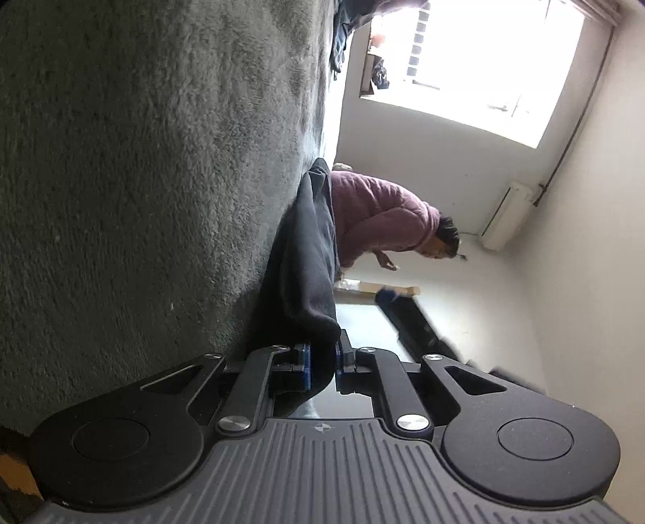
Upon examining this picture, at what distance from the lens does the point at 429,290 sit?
2.465 meters

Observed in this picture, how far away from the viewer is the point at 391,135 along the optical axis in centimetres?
223.2

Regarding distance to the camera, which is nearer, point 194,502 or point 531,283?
point 194,502

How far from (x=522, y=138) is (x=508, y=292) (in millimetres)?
1440

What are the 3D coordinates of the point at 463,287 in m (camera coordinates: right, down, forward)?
(1.249, 0.203, 2.501)

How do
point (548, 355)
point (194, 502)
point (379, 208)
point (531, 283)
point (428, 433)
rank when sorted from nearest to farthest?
point (194, 502) → point (428, 433) → point (379, 208) → point (548, 355) → point (531, 283)

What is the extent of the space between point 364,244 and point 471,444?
4.023 ft

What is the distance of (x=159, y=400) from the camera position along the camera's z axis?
0.203 ft

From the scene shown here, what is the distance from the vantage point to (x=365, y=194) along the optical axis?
1235 mm

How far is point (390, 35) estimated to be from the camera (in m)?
2.026

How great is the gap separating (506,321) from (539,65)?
237.7 centimetres

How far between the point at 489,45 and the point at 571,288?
2.276m

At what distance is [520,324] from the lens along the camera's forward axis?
2241 mm

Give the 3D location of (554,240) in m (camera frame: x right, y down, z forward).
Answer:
(2.047, -0.211, 2.111)

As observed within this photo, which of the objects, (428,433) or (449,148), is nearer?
(428,433)

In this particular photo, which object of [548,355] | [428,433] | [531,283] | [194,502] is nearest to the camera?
[194,502]

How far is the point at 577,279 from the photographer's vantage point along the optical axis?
176.6cm

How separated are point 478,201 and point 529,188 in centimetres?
54.4

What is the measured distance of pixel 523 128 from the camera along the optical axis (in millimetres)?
2205

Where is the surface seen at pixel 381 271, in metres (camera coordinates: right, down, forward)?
(0.479, 0.055, 2.525)

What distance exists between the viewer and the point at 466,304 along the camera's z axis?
2384mm

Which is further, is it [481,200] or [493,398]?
[481,200]

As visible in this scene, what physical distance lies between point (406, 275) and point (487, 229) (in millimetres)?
1073
